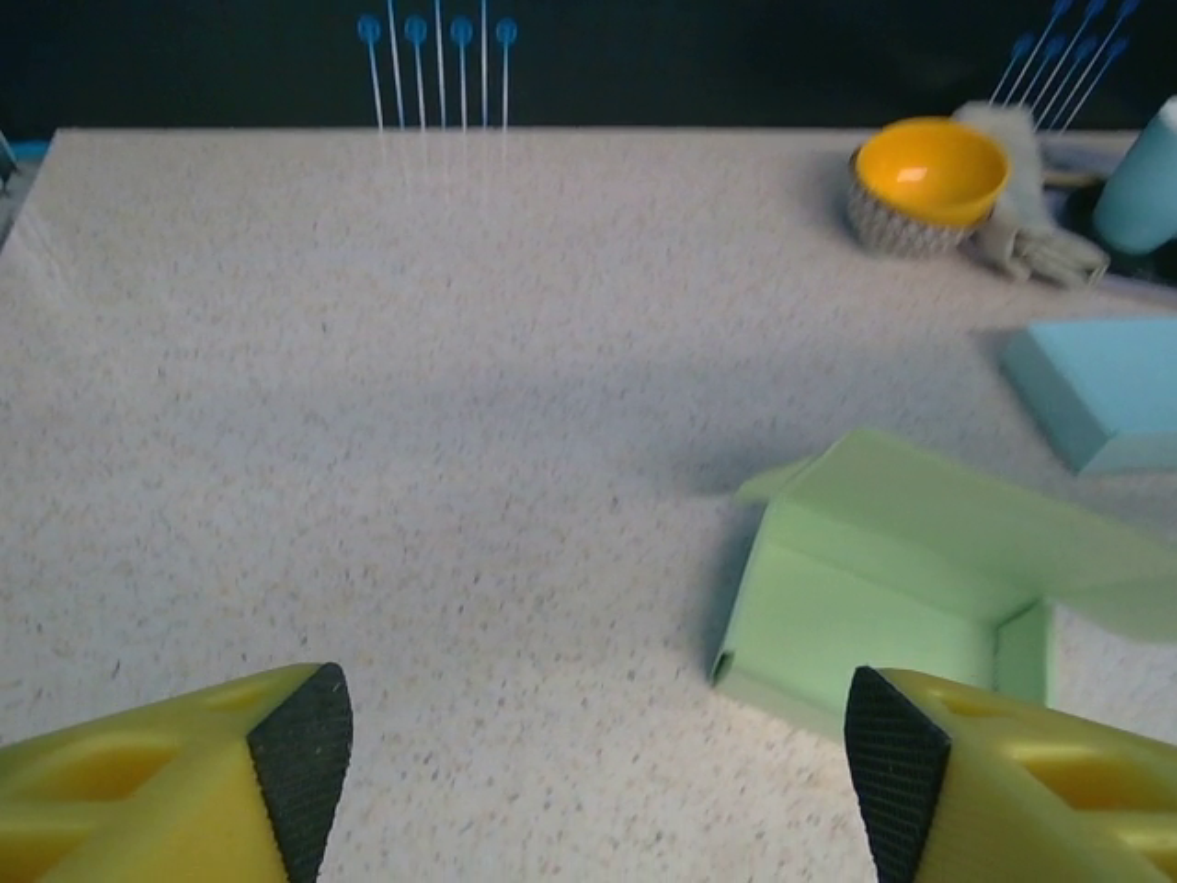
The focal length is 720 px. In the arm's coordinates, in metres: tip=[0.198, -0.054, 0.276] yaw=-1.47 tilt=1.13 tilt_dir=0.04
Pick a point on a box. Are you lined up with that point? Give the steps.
Box: at (883, 598)
Spot straight below the gripper: below the picture
Offset right in the picture ≈ 0.198 m
Offset up in the picture ≈ 0.153 m
Picture right, in the arm's axes = (cos(yaw), sin(yaw)) = (cos(-1.47), sin(-1.47)) = (0.101, -0.995)
Picture up, in the arm's axes = (-sin(yaw), cos(yaw)) = (0.995, 0.101)
Move = offset right × picture right + offset up × picture up = 0.198 × (0.101, -0.995) + 0.153 × (0.995, 0.101) = (0.172, -0.182) m
Goal = tip + move = (0.198, -0.054) + (0.172, -0.182) = (0.370, -0.236) m
Length of the move = √(0.172² + (-0.182)²) = 0.250 m
Lined up (within 0.02 m)? 0.250 ≥ 0.02, so no
